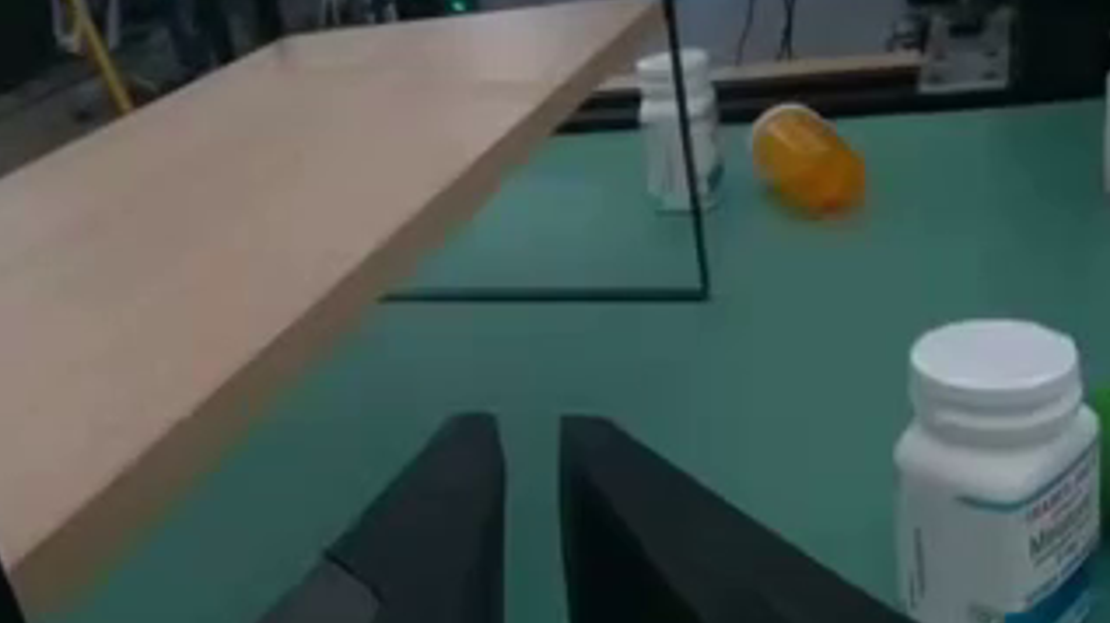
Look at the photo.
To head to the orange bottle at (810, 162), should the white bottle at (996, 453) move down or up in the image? up
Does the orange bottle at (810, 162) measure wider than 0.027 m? yes
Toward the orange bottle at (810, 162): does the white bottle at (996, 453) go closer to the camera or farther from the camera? farther
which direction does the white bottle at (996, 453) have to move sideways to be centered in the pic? left
